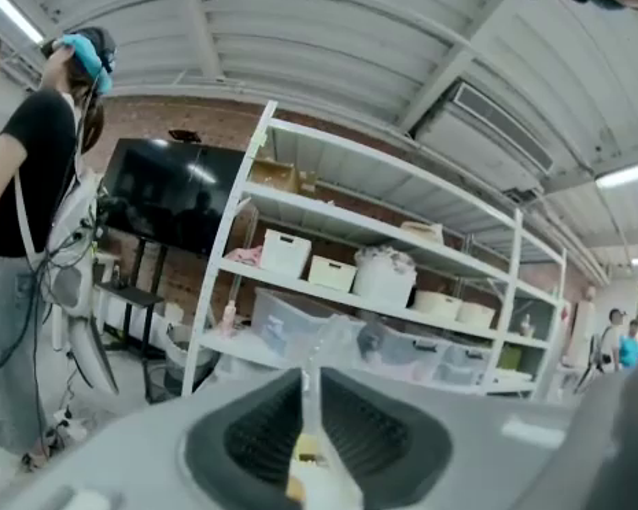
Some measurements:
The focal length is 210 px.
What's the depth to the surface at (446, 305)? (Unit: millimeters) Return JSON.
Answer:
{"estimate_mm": 1210}
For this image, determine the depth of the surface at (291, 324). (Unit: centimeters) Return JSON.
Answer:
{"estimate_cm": 93.1}
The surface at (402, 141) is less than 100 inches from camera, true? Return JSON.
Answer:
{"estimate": true}
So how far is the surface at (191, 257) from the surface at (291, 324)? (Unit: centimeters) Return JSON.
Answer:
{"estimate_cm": 112.0}
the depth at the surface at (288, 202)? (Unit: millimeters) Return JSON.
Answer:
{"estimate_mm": 1031}
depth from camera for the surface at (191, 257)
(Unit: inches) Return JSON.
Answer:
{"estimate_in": 59.3}
